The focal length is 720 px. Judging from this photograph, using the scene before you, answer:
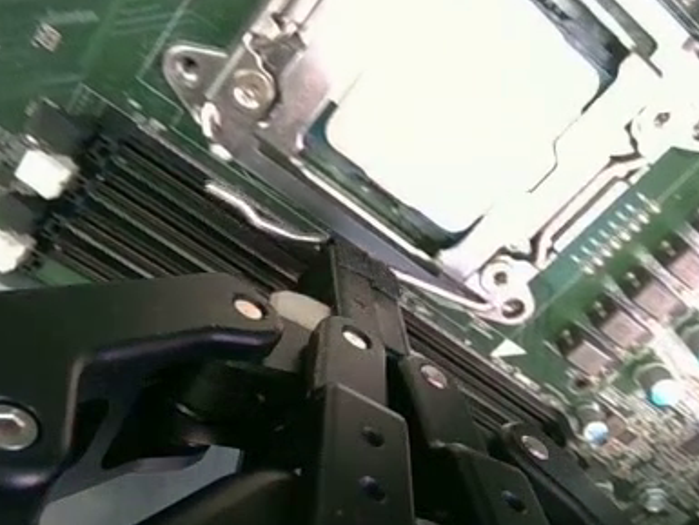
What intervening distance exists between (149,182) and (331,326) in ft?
0.20

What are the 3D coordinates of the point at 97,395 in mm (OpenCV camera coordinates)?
(-32, 17, 88)

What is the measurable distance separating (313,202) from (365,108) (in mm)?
25

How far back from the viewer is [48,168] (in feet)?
0.46

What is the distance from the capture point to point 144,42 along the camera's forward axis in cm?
14.6

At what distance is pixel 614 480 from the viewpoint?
0.21 meters

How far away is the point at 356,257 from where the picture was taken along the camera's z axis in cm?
16.0

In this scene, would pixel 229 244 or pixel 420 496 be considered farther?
pixel 229 244

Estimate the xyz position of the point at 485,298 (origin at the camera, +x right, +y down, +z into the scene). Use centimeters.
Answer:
(3.2, 0.9, 17.5)

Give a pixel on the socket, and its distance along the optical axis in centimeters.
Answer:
(264, 113), 14.9 centimeters

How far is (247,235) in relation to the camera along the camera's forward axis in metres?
0.17

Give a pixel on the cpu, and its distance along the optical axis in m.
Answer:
[471, 68], 0.146 m

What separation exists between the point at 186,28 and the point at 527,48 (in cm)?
6.7

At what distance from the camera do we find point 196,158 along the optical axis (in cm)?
15.8

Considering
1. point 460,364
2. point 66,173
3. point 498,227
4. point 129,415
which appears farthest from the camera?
point 460,364

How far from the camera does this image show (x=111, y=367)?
8.8 centimetres

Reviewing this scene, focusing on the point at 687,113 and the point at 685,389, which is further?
the point at 685,389

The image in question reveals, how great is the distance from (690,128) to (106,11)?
0.407 ft

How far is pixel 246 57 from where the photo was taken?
0.14m
